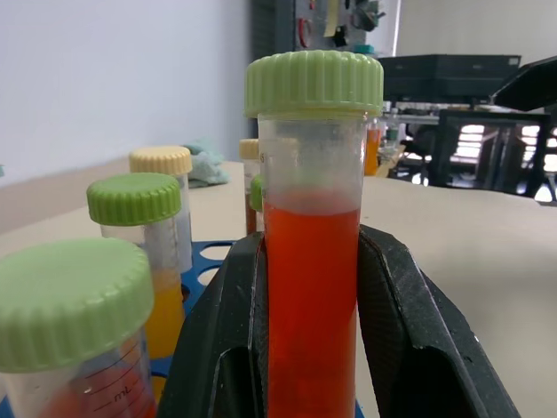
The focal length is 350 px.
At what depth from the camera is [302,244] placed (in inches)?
3.21

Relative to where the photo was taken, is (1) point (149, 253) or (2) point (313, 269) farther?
(1) point (149, 253)

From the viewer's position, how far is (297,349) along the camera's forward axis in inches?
3.47

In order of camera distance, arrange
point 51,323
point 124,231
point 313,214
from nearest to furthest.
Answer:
point 51,323 < point 313,214 < point 124,231

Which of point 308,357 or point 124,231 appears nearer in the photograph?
point 308,357

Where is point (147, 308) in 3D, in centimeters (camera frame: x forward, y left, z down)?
(7.2, 2.7, 2.1)

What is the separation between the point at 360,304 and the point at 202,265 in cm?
14.5

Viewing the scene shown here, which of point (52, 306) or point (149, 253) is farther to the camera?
point (149, 253)

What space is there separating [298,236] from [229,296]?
0.076ft

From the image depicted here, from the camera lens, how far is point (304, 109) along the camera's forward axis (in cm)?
7.5

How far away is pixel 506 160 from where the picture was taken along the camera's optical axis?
48.94 inches

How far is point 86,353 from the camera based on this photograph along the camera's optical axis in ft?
0.209

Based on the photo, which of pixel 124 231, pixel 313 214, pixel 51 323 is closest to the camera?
pixel 51 323

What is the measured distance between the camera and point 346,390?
0.093 meters

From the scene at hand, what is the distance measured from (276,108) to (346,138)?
0.68 inches

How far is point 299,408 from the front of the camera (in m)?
0.092

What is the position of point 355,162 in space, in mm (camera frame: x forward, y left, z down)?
(83, -18, -11)

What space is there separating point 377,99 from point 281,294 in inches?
2.03

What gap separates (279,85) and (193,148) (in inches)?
23.66

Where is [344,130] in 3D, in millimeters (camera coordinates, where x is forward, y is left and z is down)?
(79, -15, -18)

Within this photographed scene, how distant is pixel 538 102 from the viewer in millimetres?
214

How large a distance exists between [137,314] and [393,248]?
0.056 meters

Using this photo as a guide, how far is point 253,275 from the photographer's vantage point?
72mm
